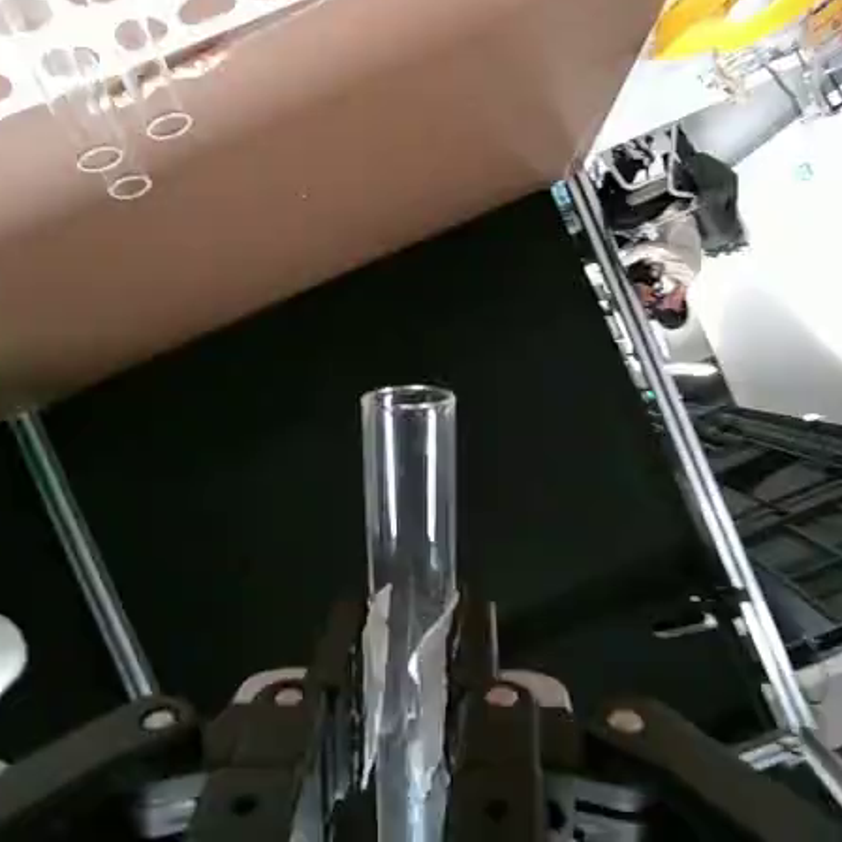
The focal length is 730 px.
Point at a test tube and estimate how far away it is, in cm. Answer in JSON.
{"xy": [408, 423], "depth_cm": 13.5}
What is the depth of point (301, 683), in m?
0.114
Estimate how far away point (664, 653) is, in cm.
139.8
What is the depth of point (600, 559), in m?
1.406
